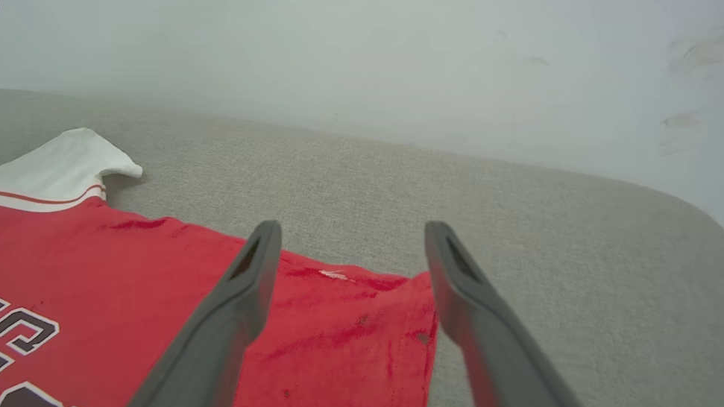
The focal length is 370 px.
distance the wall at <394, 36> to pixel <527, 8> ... 16.6 cm
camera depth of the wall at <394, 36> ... 50.1 cm
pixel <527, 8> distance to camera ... 45.0 cm
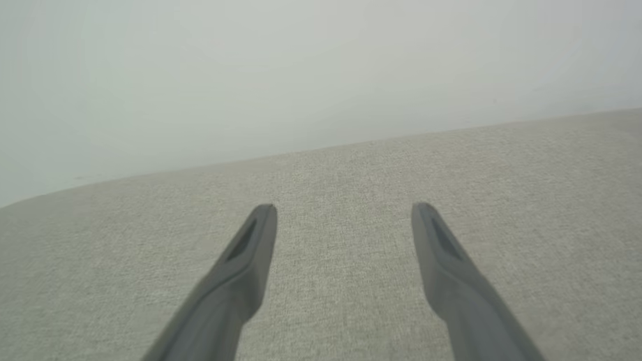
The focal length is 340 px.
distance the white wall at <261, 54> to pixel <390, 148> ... 24.6 cm
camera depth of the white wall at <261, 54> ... 48.5 cm
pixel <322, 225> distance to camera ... 25.0 cm
